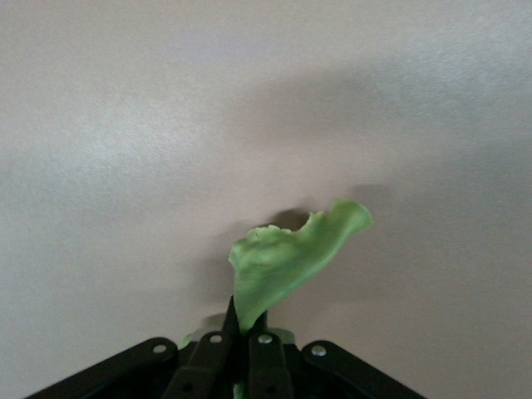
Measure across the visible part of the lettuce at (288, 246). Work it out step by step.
Physical size ~ 6.6 cm
Edge pixels: (233, 293), (346, 199)
Apparent size = sqrt((346 - 233)**2 + (293 - 199)**2) = 147 px
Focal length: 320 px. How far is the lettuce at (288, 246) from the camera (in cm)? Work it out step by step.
Distance = focal length * physical size / apparent size = 320 * 6.6 / 147 = 14.4 cm
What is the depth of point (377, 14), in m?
0.147
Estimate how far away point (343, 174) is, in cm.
16.4
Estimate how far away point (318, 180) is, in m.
0.165
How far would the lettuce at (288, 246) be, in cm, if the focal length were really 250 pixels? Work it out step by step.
Distance = focal length * physical size / apparent size = 250 * 6.6 / 147 = 11.2 cm
